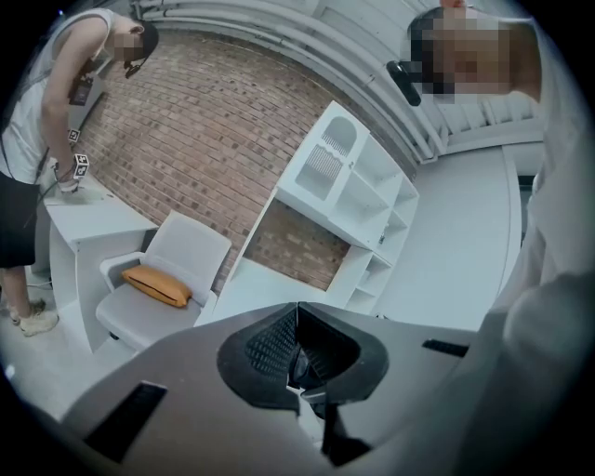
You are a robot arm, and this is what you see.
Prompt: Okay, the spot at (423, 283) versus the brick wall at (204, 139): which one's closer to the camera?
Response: The brick wall at (204, 139).

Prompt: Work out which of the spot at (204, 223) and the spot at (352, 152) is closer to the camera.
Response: The spot at (352, 152).

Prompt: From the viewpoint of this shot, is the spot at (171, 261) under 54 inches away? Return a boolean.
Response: True

